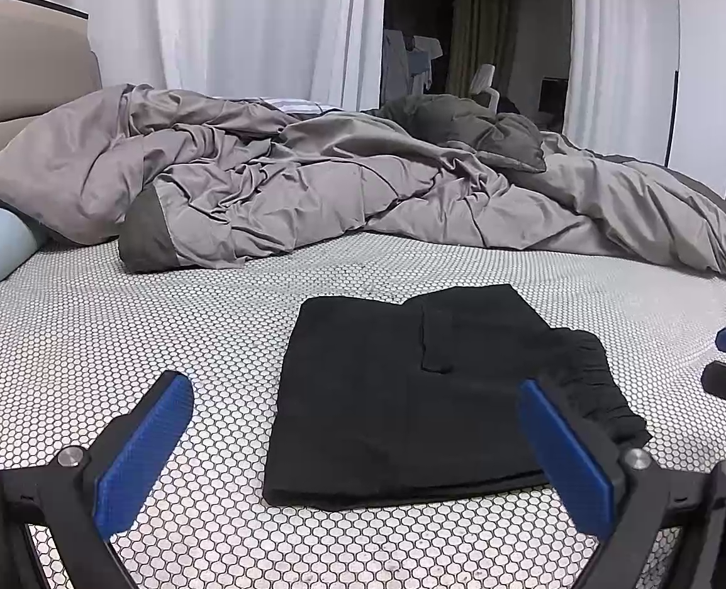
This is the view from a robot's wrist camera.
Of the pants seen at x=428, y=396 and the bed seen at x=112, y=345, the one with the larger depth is the bed.
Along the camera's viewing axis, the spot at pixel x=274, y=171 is 0.823 m out.
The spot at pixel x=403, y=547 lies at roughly 0.235 m from the camera.
